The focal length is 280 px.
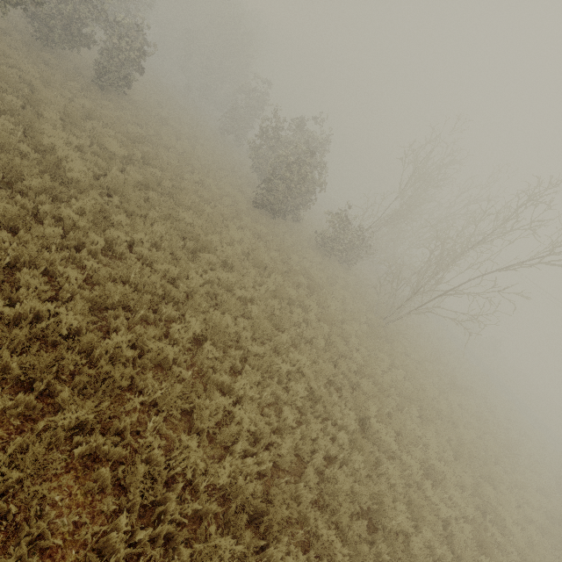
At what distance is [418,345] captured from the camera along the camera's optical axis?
18.7 m

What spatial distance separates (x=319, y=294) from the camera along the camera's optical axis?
42.7ft

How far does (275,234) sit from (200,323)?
10.9 metres

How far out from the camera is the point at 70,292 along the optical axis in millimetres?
5215

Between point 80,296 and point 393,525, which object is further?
point 393,525

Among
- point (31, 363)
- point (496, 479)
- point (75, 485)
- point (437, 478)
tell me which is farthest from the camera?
point (496, 479)

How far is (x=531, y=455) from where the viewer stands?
15586 millimetres

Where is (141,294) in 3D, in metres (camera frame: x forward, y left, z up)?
(6.46, 3.20, -0.31)

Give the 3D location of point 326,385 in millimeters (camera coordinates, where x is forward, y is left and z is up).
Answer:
(8836, -1422, -3272)

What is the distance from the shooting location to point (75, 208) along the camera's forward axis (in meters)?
6.71

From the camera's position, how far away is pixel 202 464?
4.12 metres

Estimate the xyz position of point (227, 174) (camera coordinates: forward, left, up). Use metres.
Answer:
(20.89, 3.95, 7.93)

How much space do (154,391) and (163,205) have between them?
7205 mm

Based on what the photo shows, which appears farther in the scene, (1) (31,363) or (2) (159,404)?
(2) (159,404)

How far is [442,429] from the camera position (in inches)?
435

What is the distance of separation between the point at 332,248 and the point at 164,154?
39.1 ft

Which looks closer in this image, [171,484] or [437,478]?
[171,484]

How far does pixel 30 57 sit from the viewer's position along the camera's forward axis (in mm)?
12883

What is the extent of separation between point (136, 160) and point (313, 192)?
38.6 ft

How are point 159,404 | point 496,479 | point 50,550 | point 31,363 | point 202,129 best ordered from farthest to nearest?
1. point 202,129
2. point 496,479
3. point 159,404
4. point 31,363
5. point 50,550

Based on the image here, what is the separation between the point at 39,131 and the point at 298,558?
12.4m

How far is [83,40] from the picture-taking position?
14594 mm

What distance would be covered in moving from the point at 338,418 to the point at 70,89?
17.4 meters
